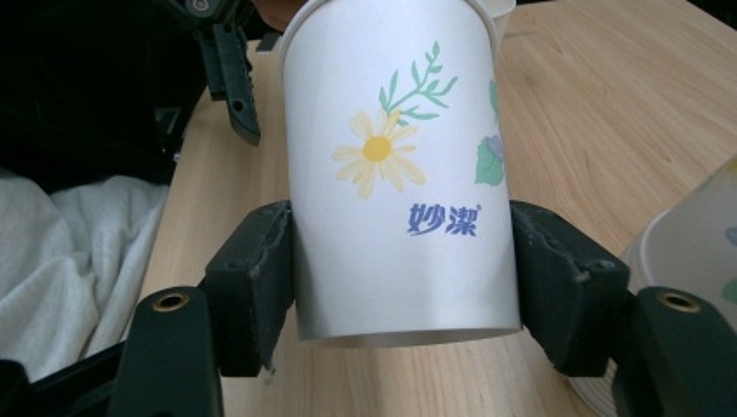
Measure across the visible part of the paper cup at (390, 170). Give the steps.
Physical size ≈ 5.0 cm
Endpoints: (290, 177), (503, 164)
Apparent size = sqrt((503 - 290)^2 + (177 - 164)^2) = 213 px
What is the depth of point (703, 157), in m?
0.300
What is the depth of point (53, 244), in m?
0.264
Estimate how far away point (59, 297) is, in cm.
22.7
